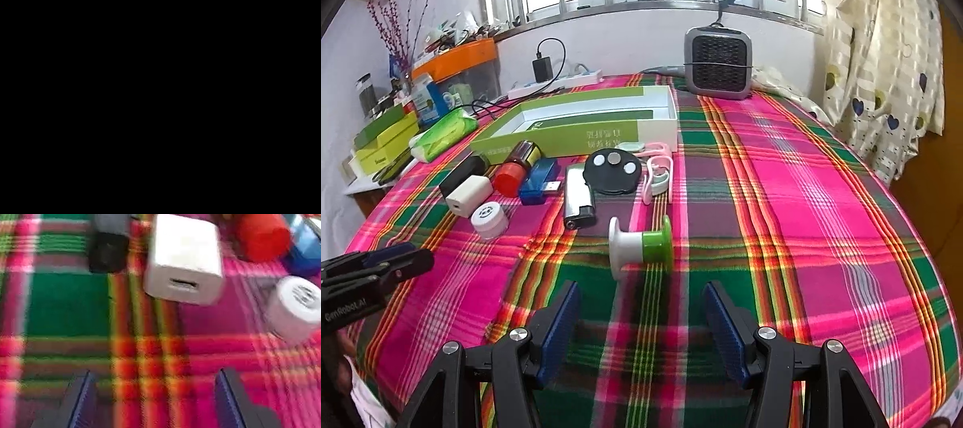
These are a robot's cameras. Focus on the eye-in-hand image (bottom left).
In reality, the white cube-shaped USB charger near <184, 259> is 3.3 cm wide.
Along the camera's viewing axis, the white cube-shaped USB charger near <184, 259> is 15.0 cm out.
